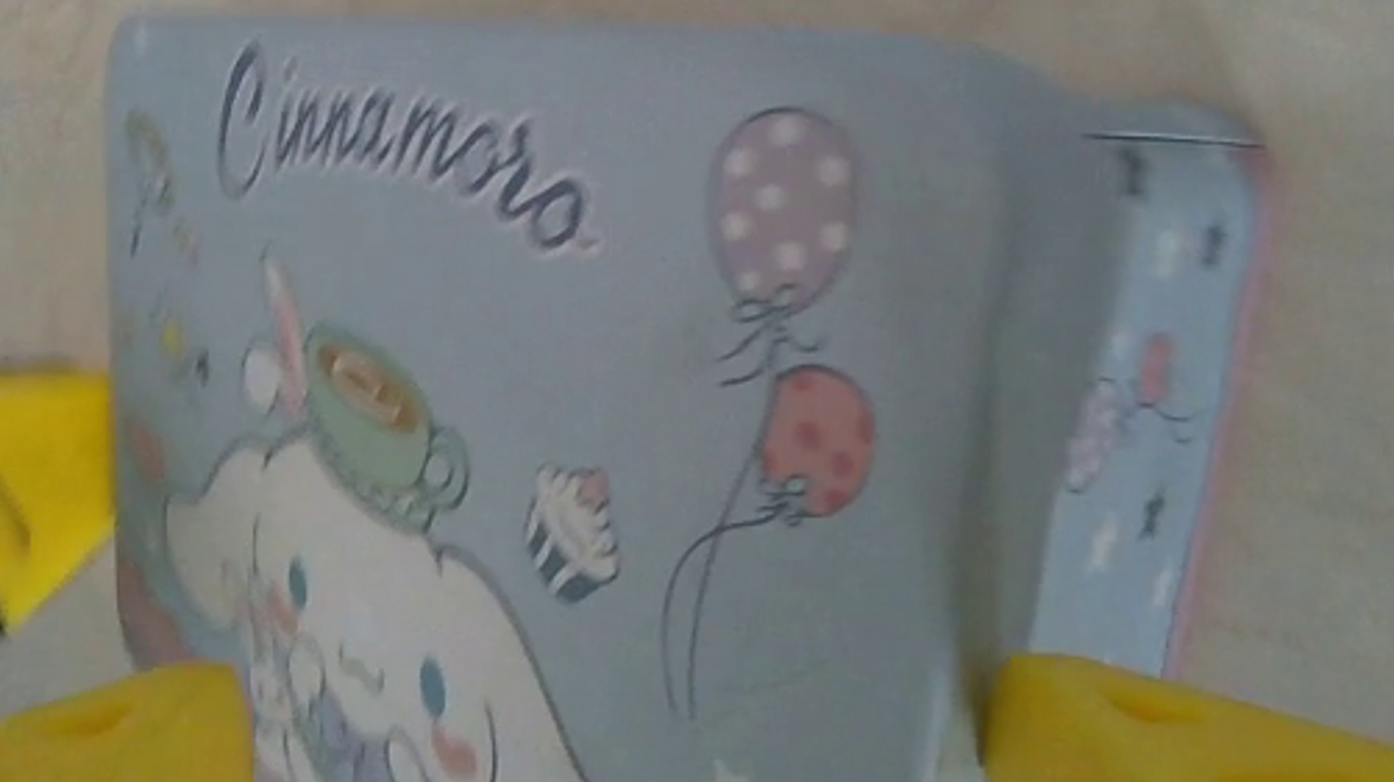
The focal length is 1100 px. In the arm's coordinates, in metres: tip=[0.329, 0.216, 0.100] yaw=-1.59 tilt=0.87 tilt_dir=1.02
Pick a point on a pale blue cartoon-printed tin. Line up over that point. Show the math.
Pale blue cartoon-printed tin: pixel (624, 404)
Going straight down, the gripper lands at: (727, 667)
Gap right in the picture ≈ -0.011 m
Gap up in the picture ≈ 0.024 m
Picture right, in the arm's axes = (cos(yaw), sin(yaw)) = (cos(-1.59), sin(-1.59)) = (-0.019, -1.000)
Picture up, in the arm's axes = (-sin(yaw), cos(yaw)) = (1.000, -0.019)
Move = gap right × picture right + gap up × picture up = -0.011 × (-0.019, -1.000) + 0.024 × (1.000, -0.019) = (0.024, 0.011) m
New position = tip + move = (0.329, 0.216) + (0.024, 0.011) = (0.353, 0.227) m
Distance to move = √(0.024² + 0.011²) = 0.026 m
Lined up already (within 0.02 m)? 0.026 ≥ 0.02, so no
